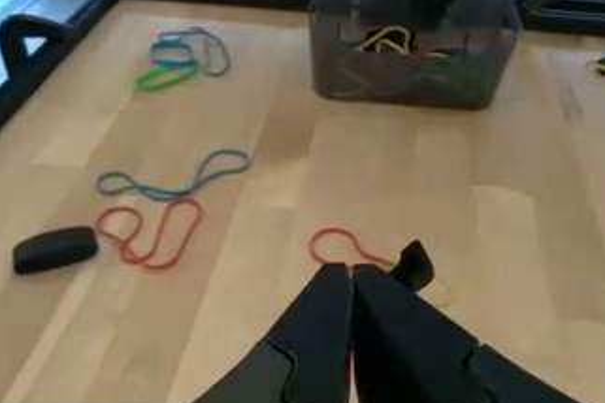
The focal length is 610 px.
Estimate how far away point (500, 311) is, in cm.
40.5
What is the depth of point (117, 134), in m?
0.557
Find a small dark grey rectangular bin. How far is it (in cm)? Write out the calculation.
Position in the image: (443, 76)
Opposite edges: (311, 31), (513, 47)
Size in the image = sqrt((513 - 311)^2 + (47 - 31)^2) = 203 px
True size: about 18.4 cm
Depth = focal length * true size / size in the image = 610 * 18.4 / 203 = 55.3 cm
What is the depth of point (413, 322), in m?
0.080
